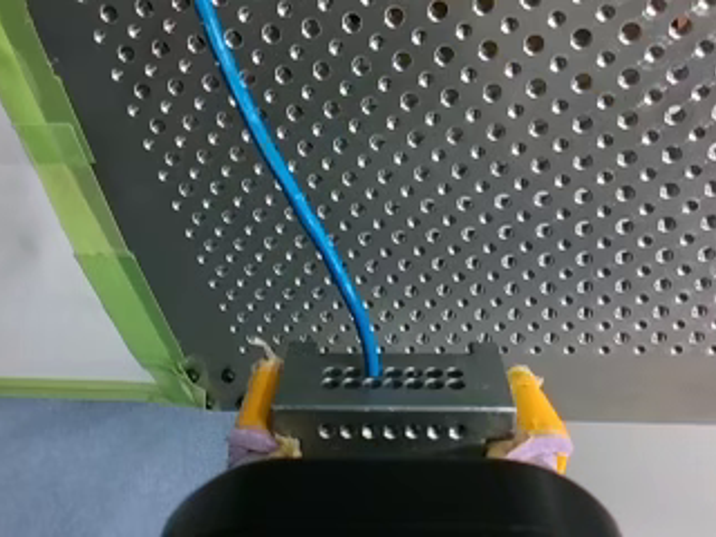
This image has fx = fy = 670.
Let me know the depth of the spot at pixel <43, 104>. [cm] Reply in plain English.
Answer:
I'd say 38.1 cm.
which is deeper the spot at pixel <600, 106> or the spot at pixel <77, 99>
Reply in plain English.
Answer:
The farther one is the spot at pixel <77, 99>.
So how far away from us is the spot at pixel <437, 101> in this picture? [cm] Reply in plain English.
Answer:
Looks like 32.5 cm.
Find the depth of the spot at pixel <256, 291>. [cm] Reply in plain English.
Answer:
Estimated at 43.5 cm.
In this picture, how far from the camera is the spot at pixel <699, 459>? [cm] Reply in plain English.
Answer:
44.5 cm.
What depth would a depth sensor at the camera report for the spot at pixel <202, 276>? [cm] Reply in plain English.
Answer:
Maybe 43.7 cm.
